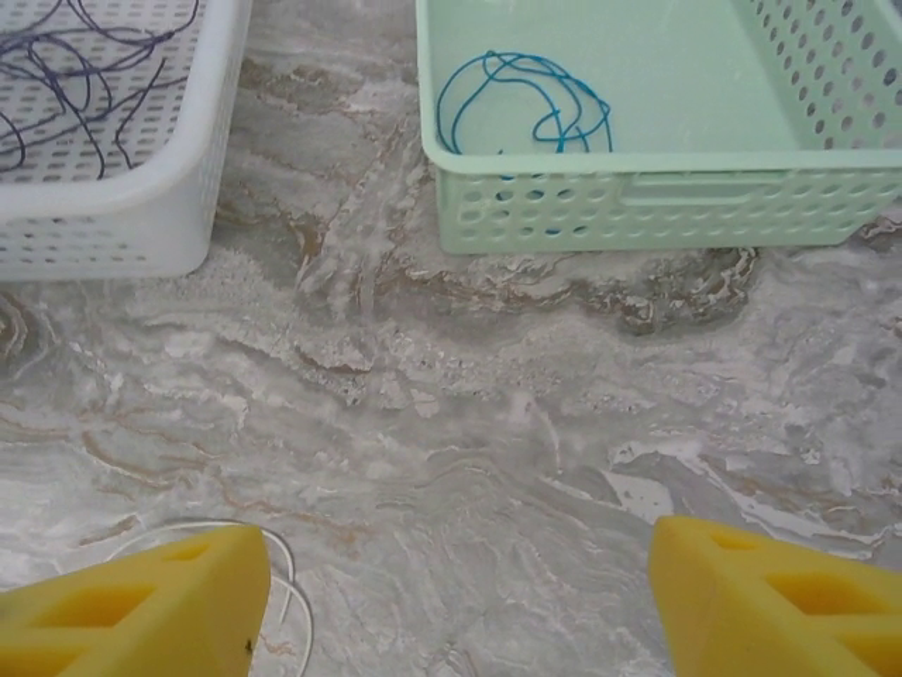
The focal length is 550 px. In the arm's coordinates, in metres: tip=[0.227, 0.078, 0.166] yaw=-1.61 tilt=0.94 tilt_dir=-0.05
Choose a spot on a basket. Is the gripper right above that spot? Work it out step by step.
Basket: pixel (756, 119)
Where the gripper would land: (453, 601)
Gap right in the image ≈ 0.205 m
Gap up in the image ≈ 0.286 m
Image right, in the arm's axes = (cos(yaw), sin(yaw)) = (cos(-1.61), sin(-1.61)) = (-0.039, -0.999)
Image up, in the arm's axes = (-sin(yaw), cos(yaw)) = (0.999, -0.039)
Move = gap right × image right + gap up × image up = 0.205 × (-0.039, -0.999) + 0.286 × (0.999, -0.039) = (0.278, -0.216) m
Target = tip + move = (0.227, 0.078) + (0.278, -0.216) = (0.505, -0.138) m
Distance to move = √(0.278² + (-0.216)²) = 0.352 m
Lined up (within 0.02 m)? 0.352 ≥ 0.02, so no
